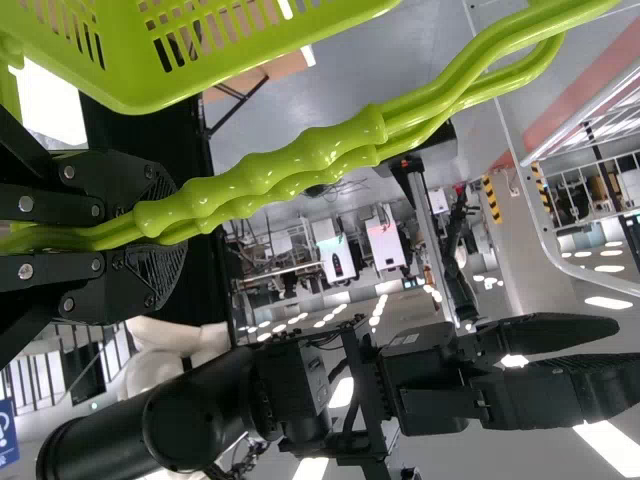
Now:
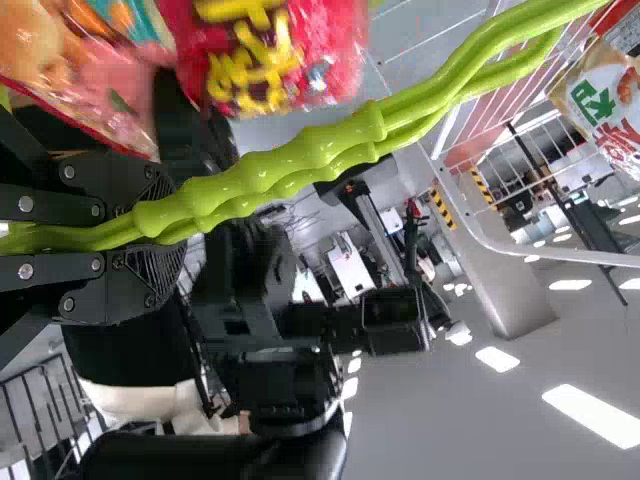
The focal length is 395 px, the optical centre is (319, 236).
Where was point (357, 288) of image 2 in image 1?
[387, 261]
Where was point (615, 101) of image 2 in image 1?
out of view
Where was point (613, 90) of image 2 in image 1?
out of view
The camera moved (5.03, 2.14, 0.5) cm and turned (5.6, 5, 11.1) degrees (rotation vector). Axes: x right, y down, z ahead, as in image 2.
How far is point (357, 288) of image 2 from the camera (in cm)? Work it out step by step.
In image 1: (387, 261)
Lens distortion: small
Corrected for the turn = (387, 261) rotated by (-5.6, -5, -11.1) degrees = (360, 289)
Disparity in x = 360 - 357 = 3 px, too small to triangulate
Depth: about 629.7 cm
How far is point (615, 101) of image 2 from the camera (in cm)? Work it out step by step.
In image 1: out of view, so can't triangulate
Depth: about 42.8 cm
